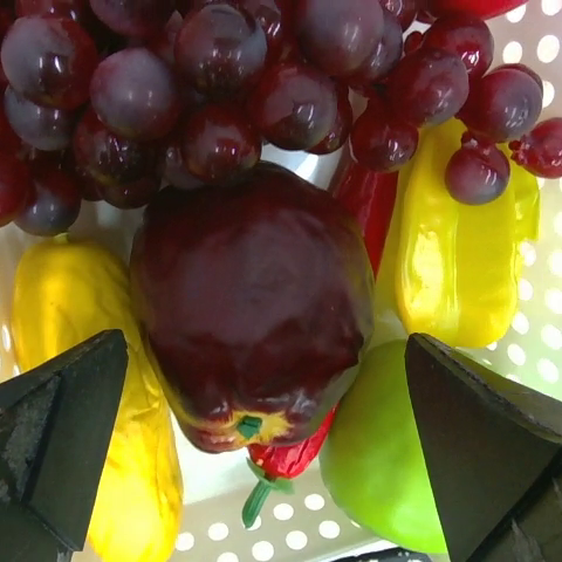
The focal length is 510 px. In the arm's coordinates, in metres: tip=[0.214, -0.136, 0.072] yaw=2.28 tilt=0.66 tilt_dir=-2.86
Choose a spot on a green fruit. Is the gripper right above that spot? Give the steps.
Green fruit: pixel (375, 477)
Spot straight below the gripper: (261, 346)
Error right in the picture ≈ 0.042 m
Error up in the picture ≈ -0.055 m
Picture right, in the arm's axes = (cos(yaw), sin(yaw)) = (cos(2.28), sin(2.28)) = (-0.651, 0.759)
Picture up, in the arm's axes = (-sin(yaw), cos(yaw)) = (-0.759, -0.651)
Move = error right * picture right + error up * picture up = 0.042 * (-0.651, 0.759) + (-0.055) * (-0.759, -0.651) = (0.014, 0.068) m
Target = tip + move = (0.214, -0.136) + (0.014, 0.068) = (0.228, -0.068) m
Distance to move = sqrt(0.014^2 + 0.068^2) = 0.069 m
Lined up (within 0.02 m)? 0.069 >= 0.02, so no
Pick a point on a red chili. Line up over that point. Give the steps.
Red chili: pixel (279, 463)
Spot straight below the gripper: (261, 346)
Error right in the picture ≈ 0.011 m
Error up in the picture ≈ -0.052 m
Picture right, in the arm's axes = (cos(yaw), sin(yaw)) = (cos(2.28), sin(2.28)) = (-0.651, 0.759)
Picture up, in the arm's axes = (-sin(yaw), cos(yaw)) = (-0.759, -0.651)
Move = error right * picture right + error up * picture up = 0.011 * (-0.651, 0.759) + (-0.052) * (-0.759, -0.651) = (0.032, 0.042) m
Target = tip + move = (0.214, -0.136) + (0.032, 0.042) = (0.246, -0.094) m
Distance to move = sqrt(0.032^2 + 0.042^2) = 0.053 m
Lined up before the move (within 0.02 m)? 0.053 >= 0.02, so no
